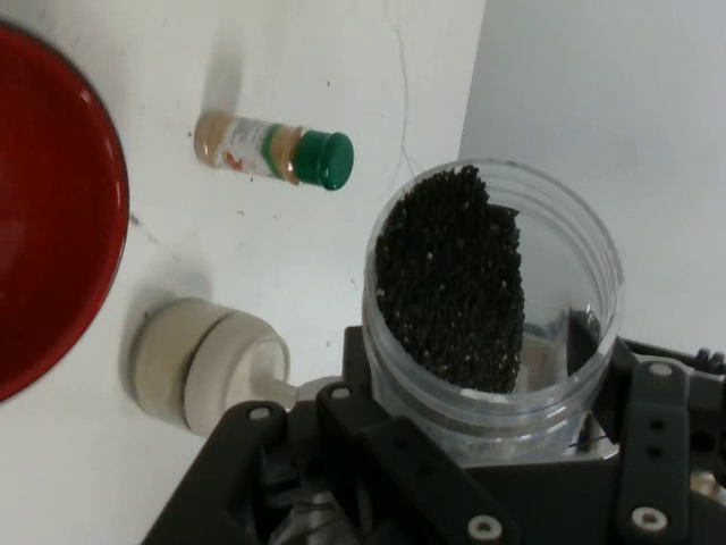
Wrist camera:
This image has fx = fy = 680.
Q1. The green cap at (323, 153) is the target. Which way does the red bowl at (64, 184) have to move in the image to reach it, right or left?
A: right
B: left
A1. A

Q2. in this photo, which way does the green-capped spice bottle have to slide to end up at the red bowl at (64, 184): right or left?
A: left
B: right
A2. A

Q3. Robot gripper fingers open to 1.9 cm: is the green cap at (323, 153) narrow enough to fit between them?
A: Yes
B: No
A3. B

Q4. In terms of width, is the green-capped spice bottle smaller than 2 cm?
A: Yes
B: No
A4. B

